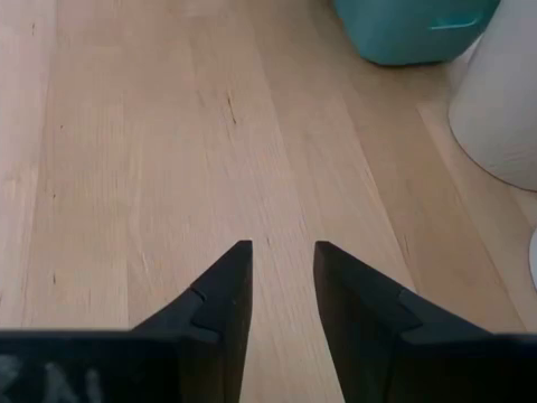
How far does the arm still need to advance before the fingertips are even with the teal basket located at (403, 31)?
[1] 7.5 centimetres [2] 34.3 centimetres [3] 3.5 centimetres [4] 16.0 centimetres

[4] 16.0 centimetres

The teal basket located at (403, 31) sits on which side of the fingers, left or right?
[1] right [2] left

[1] right

